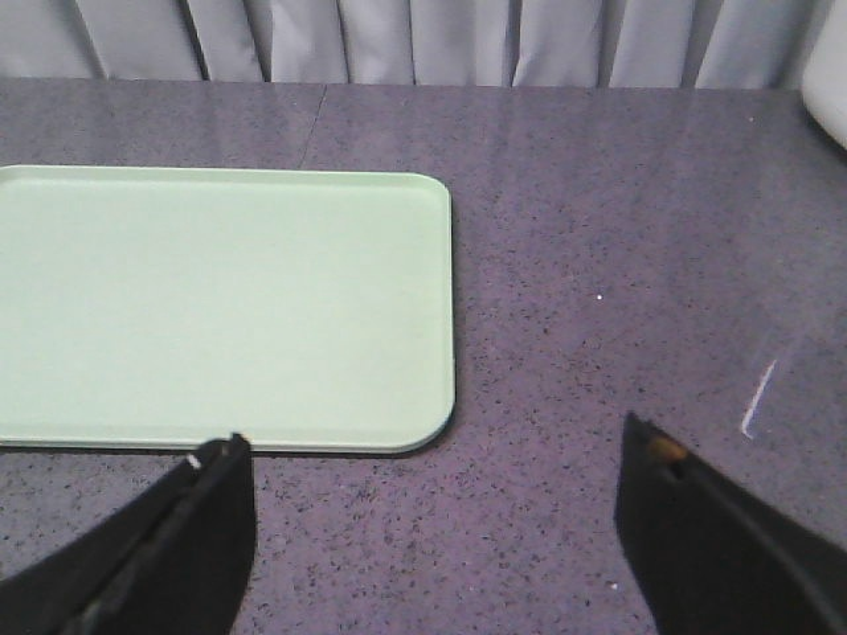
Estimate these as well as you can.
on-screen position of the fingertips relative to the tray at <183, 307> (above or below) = below
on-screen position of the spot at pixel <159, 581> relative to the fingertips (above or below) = below
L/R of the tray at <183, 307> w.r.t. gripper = left
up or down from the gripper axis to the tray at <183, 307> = down
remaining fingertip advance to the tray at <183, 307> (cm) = 29.4
